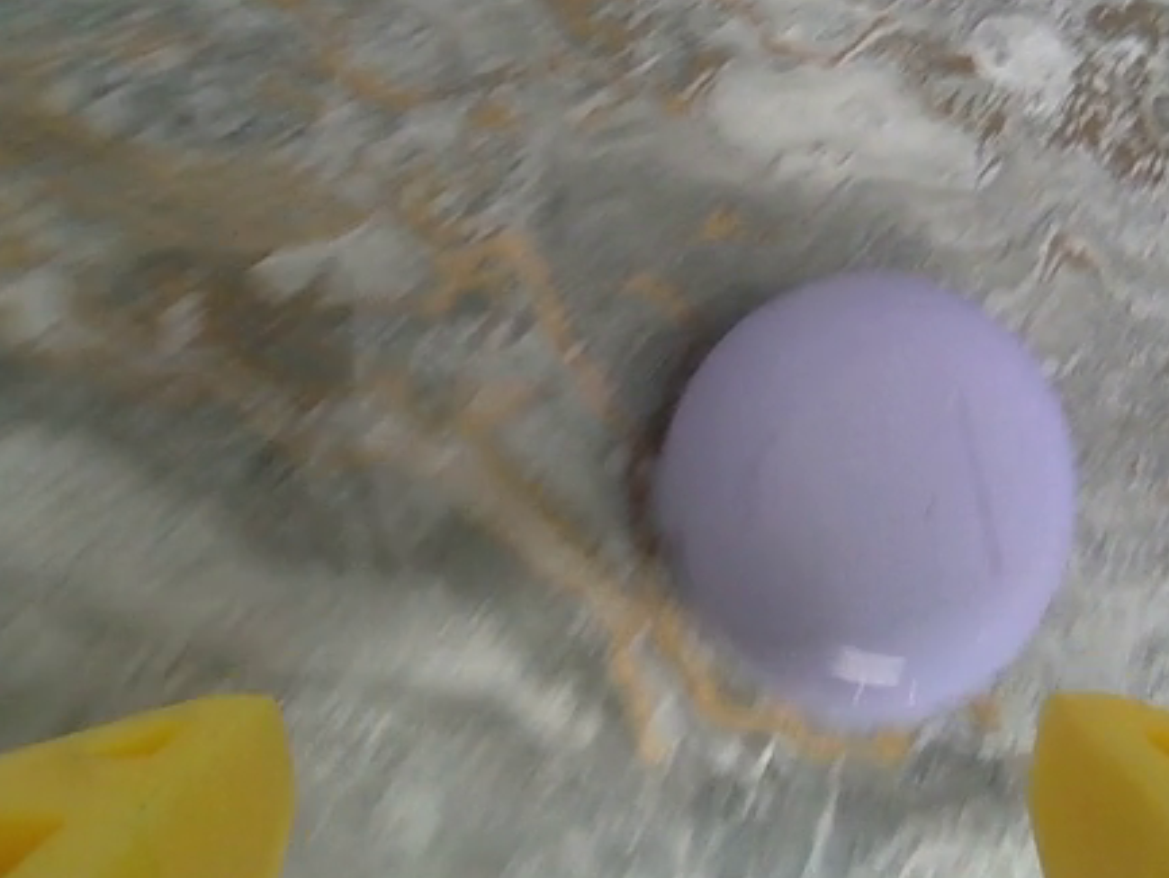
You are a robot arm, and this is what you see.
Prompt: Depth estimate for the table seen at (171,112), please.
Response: It's roughly 10.4 cm from the lens.

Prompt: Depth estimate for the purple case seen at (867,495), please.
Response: It's roughly 10.8 cm from the lens.

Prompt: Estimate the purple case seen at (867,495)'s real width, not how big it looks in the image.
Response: That'd be about 4.7 cm.

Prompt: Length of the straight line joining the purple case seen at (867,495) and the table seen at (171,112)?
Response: I'd say 7.9 cm.

